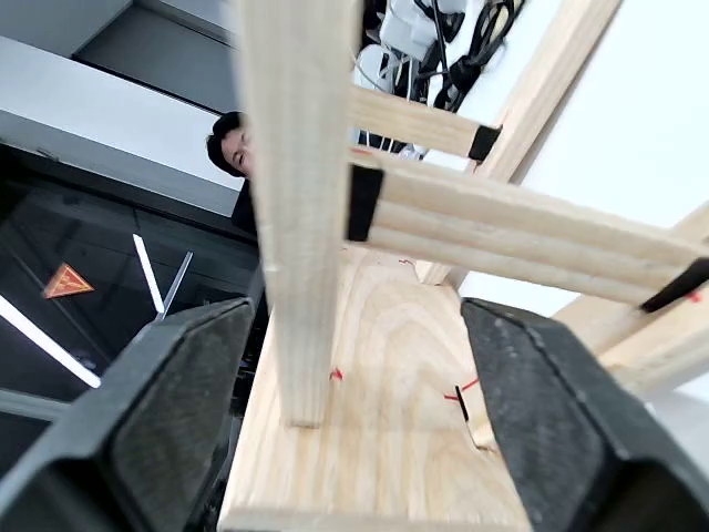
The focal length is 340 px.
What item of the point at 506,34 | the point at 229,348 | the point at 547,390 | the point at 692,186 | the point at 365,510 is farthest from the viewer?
the point at 506,34

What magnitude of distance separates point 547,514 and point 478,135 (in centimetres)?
24.5

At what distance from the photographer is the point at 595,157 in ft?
0.62

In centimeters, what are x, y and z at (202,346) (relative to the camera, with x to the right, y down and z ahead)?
(-3.3, 1.3, 7.2)

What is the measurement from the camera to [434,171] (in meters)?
0.08

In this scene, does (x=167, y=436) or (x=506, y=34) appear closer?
(x=167, y=436)

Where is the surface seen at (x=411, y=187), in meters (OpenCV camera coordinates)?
(0.013, -0.023, 0.079)

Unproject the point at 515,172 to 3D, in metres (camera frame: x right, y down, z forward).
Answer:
(0.122, -0.086, 0.255)

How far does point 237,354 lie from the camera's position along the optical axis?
0.09 metres

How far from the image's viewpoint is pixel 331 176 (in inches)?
2.70

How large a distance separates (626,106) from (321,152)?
0.20 metres

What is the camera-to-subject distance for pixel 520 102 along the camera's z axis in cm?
24.2

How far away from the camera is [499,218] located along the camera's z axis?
0.09m

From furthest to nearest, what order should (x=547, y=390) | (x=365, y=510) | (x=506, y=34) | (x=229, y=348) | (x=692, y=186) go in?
(x=506, y=34), (x=692, y=186), (x=365, y=510), (x=229, y=348), (x=547, y=390)

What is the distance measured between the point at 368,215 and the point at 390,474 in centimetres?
9.6

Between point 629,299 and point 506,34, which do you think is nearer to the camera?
point 629,299

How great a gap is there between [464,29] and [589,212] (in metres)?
0.43

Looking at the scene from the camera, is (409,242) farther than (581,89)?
No

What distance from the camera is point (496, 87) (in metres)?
0.33

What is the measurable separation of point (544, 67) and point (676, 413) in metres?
0.22

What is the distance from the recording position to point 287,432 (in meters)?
0.13

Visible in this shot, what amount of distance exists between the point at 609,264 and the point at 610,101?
0.516 ft

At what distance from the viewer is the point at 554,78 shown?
22.1 centimetres
